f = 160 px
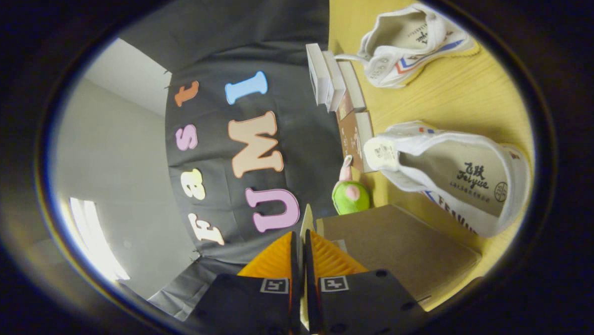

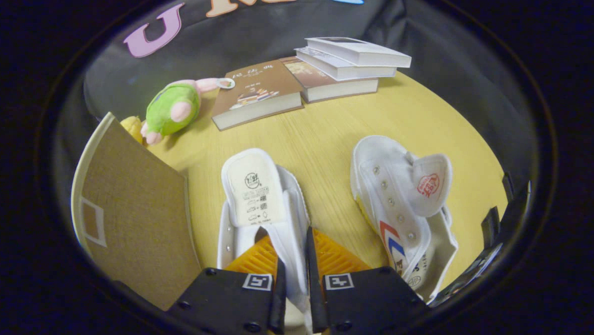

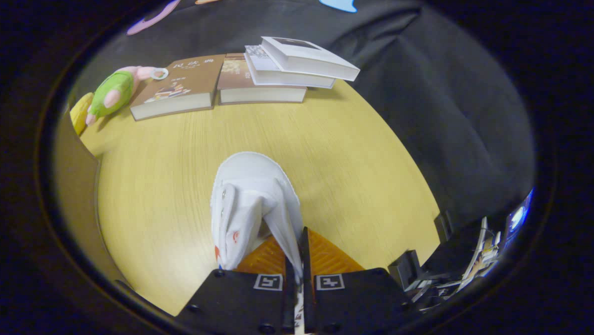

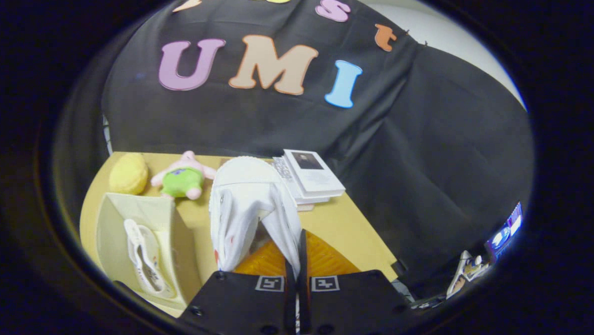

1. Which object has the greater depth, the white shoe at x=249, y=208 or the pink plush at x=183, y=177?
the pink plush
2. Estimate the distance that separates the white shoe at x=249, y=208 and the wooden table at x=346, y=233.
around 51.4 centimetres
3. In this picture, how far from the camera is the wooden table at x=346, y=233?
around 51.7 centimetres
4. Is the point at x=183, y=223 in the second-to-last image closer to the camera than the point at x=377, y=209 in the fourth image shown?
yes
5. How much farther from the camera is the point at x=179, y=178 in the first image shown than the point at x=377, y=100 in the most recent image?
14.2 centimetres
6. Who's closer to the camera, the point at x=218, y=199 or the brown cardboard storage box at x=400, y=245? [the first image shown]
the brown cardboard storage box at x=400, y=245
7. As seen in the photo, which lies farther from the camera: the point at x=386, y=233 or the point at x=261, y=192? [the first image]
the point at x=261, y=192
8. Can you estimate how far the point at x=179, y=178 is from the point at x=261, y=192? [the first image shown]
around 71.9 centimetres
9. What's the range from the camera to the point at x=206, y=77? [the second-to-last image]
around 23.9 centimetres
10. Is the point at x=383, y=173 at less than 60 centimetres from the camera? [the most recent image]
no
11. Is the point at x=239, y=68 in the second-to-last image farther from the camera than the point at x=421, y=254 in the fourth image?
no
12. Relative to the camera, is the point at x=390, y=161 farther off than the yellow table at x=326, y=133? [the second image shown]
no
